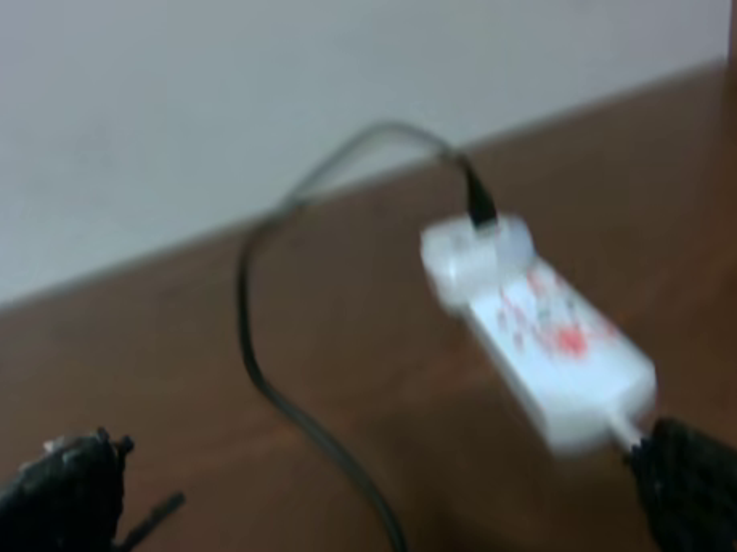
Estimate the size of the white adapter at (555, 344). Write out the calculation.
Physical size ≈ 16.9 cm
Endpoints: (460, 218), (631, 445)
Size in the image = sqrt((631 - 460)^2 + (445 - 218)^2) = 284 px
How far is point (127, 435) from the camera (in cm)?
34.8
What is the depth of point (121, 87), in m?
0.508
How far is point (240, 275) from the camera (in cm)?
49.2
